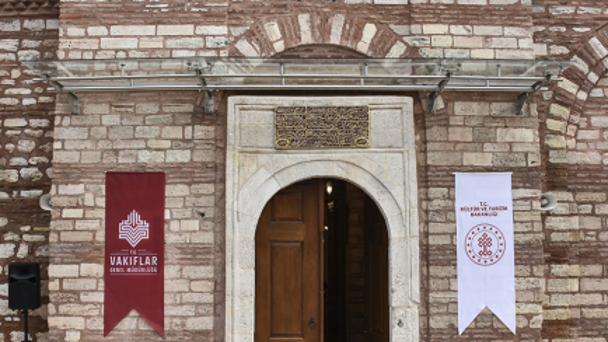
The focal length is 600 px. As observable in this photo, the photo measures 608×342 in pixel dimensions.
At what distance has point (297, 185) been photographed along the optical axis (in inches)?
243

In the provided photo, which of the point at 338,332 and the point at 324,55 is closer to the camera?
the point at 324,55

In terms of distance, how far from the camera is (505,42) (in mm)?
6167

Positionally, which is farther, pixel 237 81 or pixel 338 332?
pixel 338 332

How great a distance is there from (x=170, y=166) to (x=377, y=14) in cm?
262

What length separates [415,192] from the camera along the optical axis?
5.91m

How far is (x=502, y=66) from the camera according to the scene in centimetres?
574

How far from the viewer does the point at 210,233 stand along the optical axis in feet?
19.1

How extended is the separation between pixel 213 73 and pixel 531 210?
3.44 metres

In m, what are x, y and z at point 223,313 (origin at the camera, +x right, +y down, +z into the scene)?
(-0.79, 1.38, 5.80)

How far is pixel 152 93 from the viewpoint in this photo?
5.98m

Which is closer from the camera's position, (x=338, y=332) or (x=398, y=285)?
(x=398, y=285)

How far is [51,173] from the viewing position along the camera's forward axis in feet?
21.5

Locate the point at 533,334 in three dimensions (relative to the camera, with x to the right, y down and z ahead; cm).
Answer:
(225, 160, 590)

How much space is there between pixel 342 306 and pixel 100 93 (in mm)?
5178

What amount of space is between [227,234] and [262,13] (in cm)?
228

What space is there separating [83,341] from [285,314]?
198 centimetres

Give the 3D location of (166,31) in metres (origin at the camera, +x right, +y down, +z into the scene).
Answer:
(-1.40, -1.42, 6.02)

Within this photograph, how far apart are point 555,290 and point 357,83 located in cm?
315

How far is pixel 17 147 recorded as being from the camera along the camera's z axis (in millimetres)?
6699

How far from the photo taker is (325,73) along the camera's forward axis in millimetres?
5799
